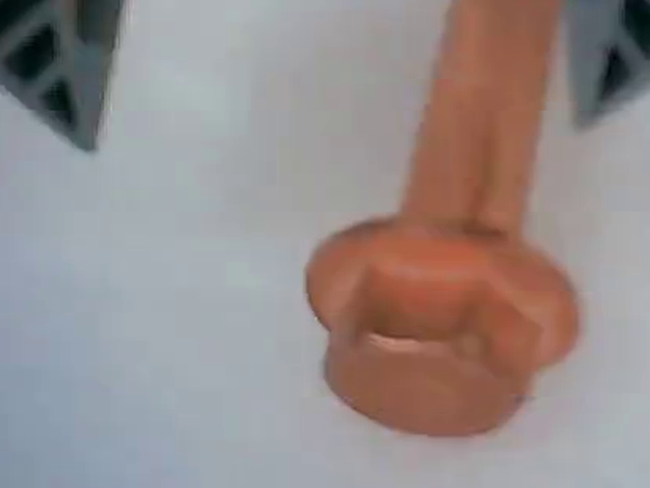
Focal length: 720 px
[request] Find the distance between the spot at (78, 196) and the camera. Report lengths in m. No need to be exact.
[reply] 0.12 m
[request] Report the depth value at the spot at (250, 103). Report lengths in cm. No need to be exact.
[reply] 12 cm
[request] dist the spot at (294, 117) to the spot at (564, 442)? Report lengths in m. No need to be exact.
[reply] 0.10 m
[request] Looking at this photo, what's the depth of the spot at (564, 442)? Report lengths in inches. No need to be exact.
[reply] 6 in
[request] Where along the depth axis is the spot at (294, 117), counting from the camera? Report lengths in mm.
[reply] 119 mm
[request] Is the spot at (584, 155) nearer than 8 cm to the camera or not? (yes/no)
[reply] no
